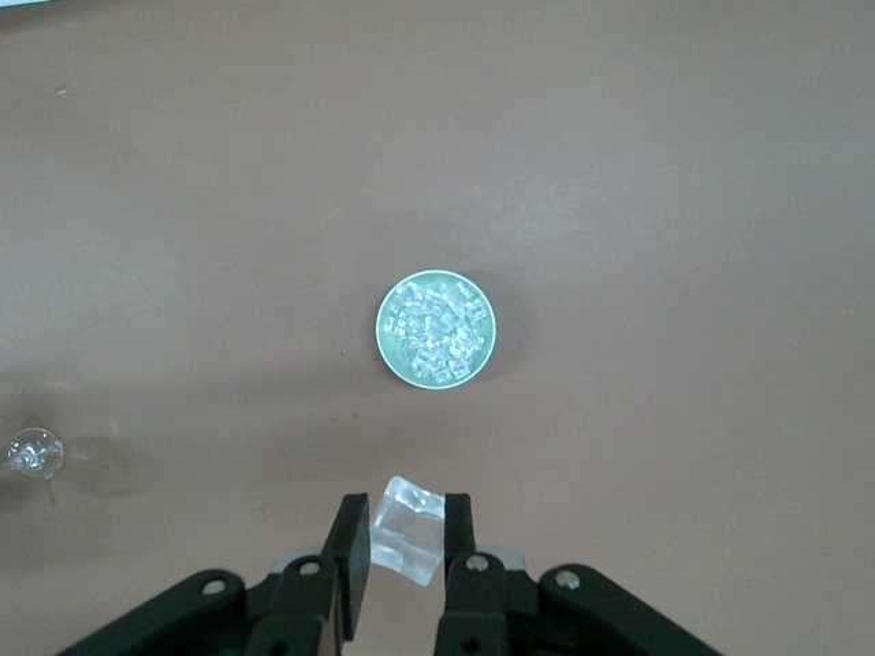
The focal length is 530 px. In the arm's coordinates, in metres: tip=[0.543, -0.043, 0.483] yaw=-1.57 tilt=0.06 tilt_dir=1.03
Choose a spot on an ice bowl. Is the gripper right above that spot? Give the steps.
Ice bowl: at (436, 328)
Where the gripper would land: (409, 506)
Error right in the picture ≈ -0.011 m (measured parallel to the ground, though from here the point appears right of the landing spot)
Error up in the picture ≈ 0.023 m
Picture right, in the arm's axes = (cos(yaw), sin(yaw)) = (cos(-1.57), sin(-1.57)) = (0.001, -1.000)
Picture up, in the arm's axes = (-sin(yaw), cos(yaw)) = (1.000, 0.001)
Move = error right * picture right + error up * picture up = -0.011 * (0.001, -1.000) + 0.023 * (1.000, 0.001) = (0.023, 0.011) m
Target = tip + move = (0.543, -0.043) + (0.023, 0.011) = (0.566, -0.032) m
Length of the move = sqrt(0.023^2 + 0.011^2) = 0.025 m
Lined up (within 0.02 m)? 0.025 >= 0.02, so no
